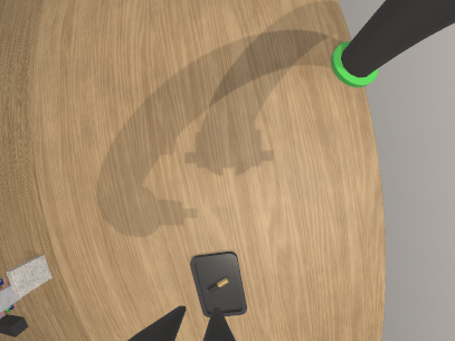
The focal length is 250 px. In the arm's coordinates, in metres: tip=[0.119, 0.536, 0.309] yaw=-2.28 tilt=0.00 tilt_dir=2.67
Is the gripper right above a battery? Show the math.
Battery: pixel (218, 285)
Spot straight below the gripper: (231, 221)
Error right in the image ≈ -0.027 m
Error up in the image ≈ -0.116 m
Image right, in the arm's axes = (cos(yaw), sin(yaw)) = (cos(-2.28), sin(-2.28)) = (-0.651, -0.759)
Image up, in the arm's axes = (-sin(yaw), cos(yaw)) = (0.759, -0.651)
Move = error right * image right + error up * image up = -0.027 * (-0.651, -0.759) + (-0.116) * (0.759, -0.651) = (-0.070, 0.096) m
Target = tip + move = (0.119, 0.536) + (-0.070, 0.096) = (0.049, 0.632) m
Distance to move = sqrt((-0.070)^2 + 0.096^2) = 0.119 m
Lined up (within 0.02 m)? 0.119 >= 0.02, so no
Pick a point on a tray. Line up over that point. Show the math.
Tray: pixel (212, 274)
Spot straight below the gripper: (231, 221)
Error right in the image ≈ -0.037 m
Error up in the image ≈ -0.099 m
Image right, in the arm's axes = (cos(yaw), sin(yaw)) = (cos(-2.28), sin(-2.28)) = (-0.651, -0.759)
Image up, in the arm's axes = (-sin(yaw), cos(yaw)) = (0.759, -0.651)
Move = error right * image right + error up * image up = -0.037 * (-0.651, -0.759) + (-0.099) * (0.759, -0.651) = (-0.051, 0.093) m
Target = tip + move = (0.119, 0.536) + (-0.051, 0.093) = (0.068, 0.629) m
Distance to move = sqrt((-0.051)^2 + 0.093^2) = 0.106 m
Lined up already (within 0.02 m)? 0.106 >= 0.02, so no
